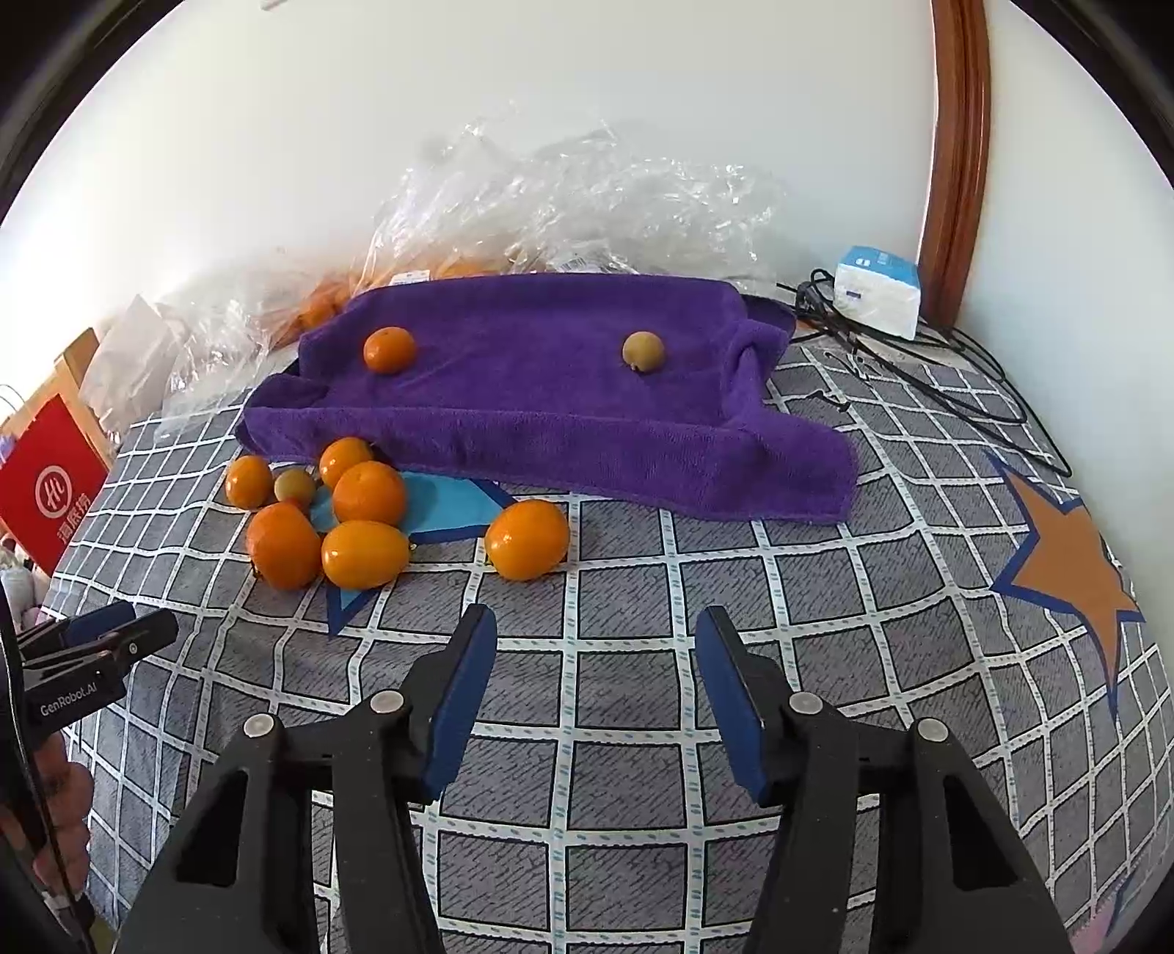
farther from camera (the round orange fruit at (527, 541) vs the purple terry towel at (519, 389))	The purple terry towel
proximity winner the oval orange fruit at (373, 492) vs the small yellow fruit at (642, 349)	The oval orange fruit
